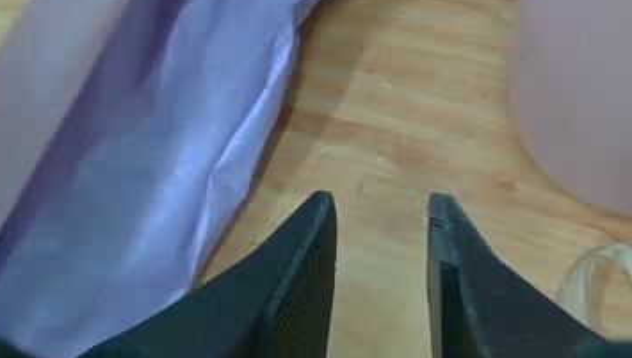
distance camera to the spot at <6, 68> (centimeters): 29.0
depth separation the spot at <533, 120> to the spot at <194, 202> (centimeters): 5.6
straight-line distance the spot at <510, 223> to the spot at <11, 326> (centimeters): 22.9
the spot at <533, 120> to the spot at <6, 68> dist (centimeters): 20.5
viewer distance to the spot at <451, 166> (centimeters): 36.8
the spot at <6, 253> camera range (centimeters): 36.9
